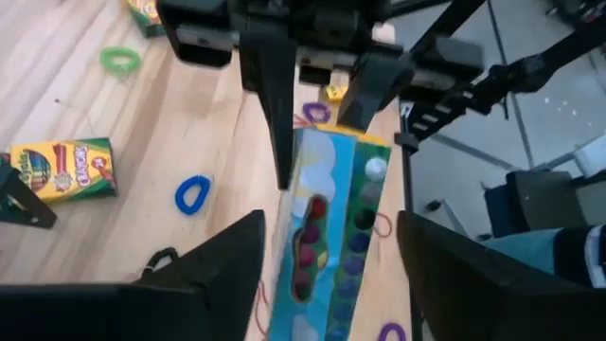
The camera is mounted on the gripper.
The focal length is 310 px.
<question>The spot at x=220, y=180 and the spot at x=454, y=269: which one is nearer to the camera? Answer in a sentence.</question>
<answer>The spot at x=454, y=269 is in front.</answer>
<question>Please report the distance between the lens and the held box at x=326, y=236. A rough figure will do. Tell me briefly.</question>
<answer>100 millimetres.</answer>
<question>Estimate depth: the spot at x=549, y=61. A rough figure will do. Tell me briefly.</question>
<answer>656 millimetres.</answer>
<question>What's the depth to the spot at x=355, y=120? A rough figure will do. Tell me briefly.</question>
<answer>Depth: 167 millimetres.</answer>
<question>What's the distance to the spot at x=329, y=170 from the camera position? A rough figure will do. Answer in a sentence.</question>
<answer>I'd say 100 millimetres.</answer>
